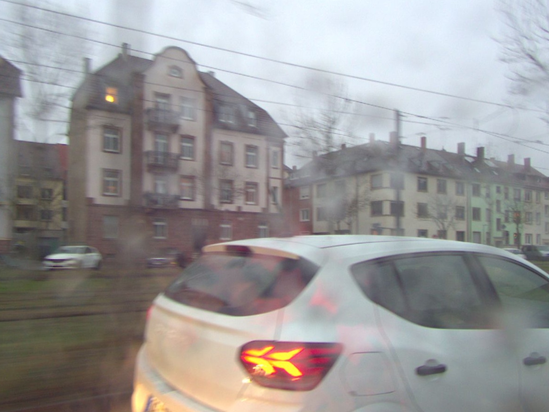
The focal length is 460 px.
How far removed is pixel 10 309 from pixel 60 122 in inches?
326

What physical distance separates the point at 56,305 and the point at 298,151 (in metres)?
16.1

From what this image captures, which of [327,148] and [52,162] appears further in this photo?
[52,162]

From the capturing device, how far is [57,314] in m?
7.83

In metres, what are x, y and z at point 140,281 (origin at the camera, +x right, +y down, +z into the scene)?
(-0.60, 0.32, 2.00)

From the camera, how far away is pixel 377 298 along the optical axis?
8.16ft

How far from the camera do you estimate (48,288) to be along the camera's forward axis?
1212cm

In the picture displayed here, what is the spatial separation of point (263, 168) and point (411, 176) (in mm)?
21906

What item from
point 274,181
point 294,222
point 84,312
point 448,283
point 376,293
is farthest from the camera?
point 294,222

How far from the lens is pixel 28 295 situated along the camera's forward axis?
34.3ft

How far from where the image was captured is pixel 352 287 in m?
2.32

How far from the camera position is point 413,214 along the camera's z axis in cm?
5815

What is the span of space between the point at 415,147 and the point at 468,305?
66339 millimetres

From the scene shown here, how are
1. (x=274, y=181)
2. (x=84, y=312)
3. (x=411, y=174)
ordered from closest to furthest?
(x=84, y=312) < (x=274, y=181) < (x=411, y=174)

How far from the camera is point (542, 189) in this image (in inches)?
3023

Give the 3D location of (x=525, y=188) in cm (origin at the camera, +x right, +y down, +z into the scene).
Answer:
(3782, -246, 7407)

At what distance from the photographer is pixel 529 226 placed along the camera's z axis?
73.7 metres

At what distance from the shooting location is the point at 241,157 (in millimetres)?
43939

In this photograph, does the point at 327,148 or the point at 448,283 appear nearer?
the point at 448,283

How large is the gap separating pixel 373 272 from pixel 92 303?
808 cm

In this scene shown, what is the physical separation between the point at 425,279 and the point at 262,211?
42.6 metres

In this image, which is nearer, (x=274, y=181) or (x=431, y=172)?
(x=274, y=181)

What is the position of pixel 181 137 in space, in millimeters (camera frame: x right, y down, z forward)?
(-8074, -5693, 39477)
